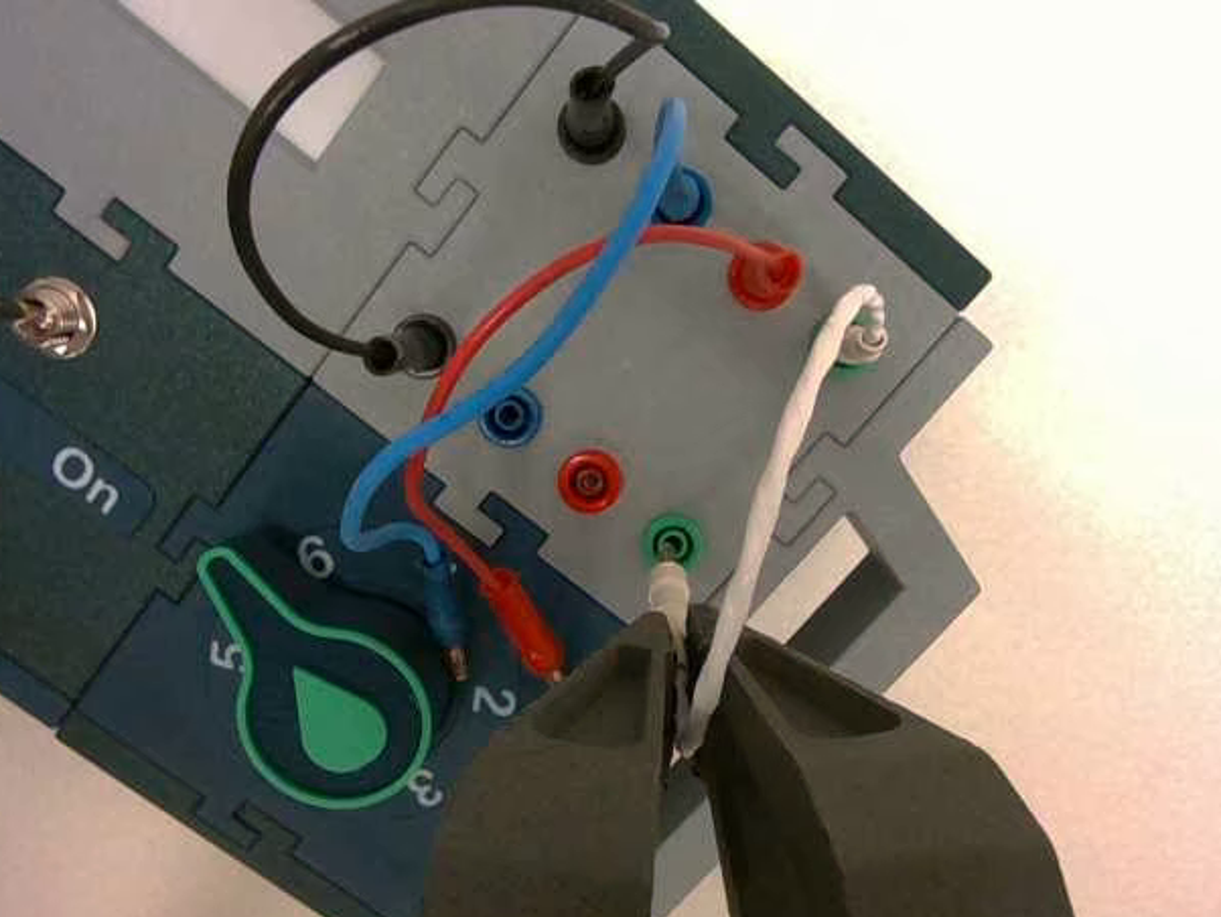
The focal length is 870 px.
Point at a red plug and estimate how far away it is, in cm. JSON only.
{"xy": [763, 278], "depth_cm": 17.3}
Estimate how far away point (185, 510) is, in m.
0.192
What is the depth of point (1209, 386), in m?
0.272
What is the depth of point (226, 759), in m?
0.205
